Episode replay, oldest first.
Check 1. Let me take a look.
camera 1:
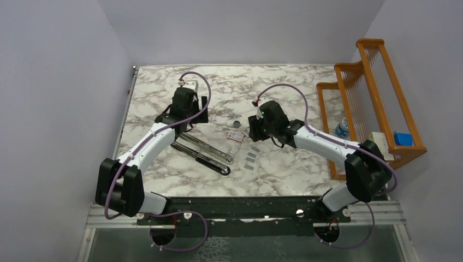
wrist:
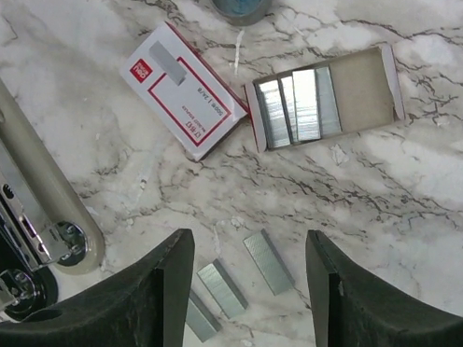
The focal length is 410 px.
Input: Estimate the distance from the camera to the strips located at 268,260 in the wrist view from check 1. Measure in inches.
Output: 9.0 in.
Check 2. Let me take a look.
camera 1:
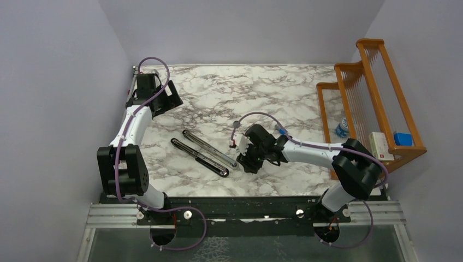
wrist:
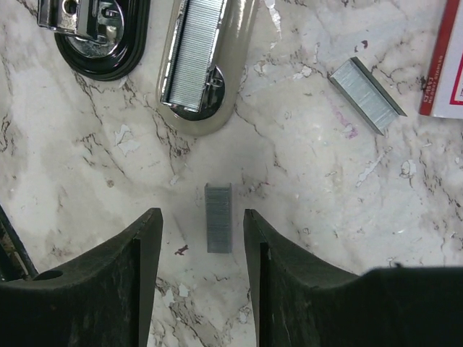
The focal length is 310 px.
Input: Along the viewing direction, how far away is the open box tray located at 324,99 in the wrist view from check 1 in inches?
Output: 8.3 in.
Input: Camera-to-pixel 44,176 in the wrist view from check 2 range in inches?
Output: 6.6 in.
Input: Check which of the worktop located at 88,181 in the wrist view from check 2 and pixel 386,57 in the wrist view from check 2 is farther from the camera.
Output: The worktop located at 88,181 in the wrist view from check 2.
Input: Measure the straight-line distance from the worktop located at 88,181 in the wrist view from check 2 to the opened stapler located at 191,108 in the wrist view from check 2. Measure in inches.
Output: 3.3 in.
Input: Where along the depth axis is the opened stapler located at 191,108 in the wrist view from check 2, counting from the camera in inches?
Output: 4.7 in.
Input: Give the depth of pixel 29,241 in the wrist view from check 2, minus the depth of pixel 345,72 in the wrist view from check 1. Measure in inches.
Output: -1.3 in.
